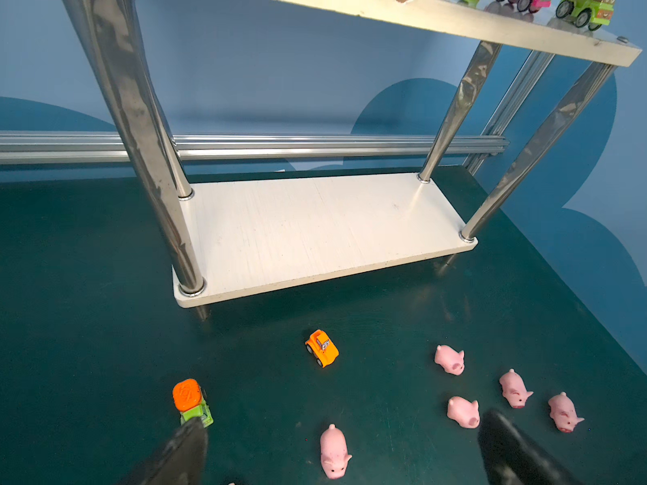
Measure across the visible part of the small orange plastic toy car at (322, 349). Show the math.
True size ≈ 4.4 cm
Edges: (311, 334), (331, 362)
Size in pixels = √((331 - 311)² + (362 - 334)²) = 34 px
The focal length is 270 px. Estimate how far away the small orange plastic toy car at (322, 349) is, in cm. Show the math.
Distance = focal length × true size / size in pixels = 270 × 4.4 / 34 = 34.9 cm
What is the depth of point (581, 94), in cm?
31.5
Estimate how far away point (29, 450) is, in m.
0.27
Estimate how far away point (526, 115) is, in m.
0.66
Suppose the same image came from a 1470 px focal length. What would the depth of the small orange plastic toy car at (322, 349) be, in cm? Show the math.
Distance = focal length × true size / size in pixels = 1470 × 4.4 / 34 = 190.2 cm
